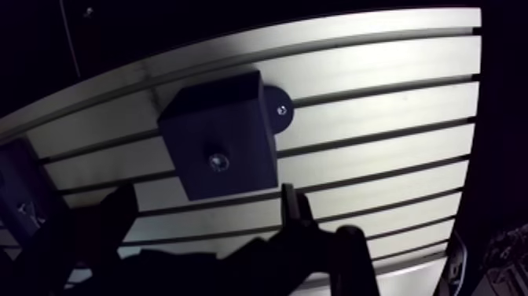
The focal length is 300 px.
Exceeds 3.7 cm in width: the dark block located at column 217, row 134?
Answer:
yes
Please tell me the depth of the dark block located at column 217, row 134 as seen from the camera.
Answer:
20.9 cm
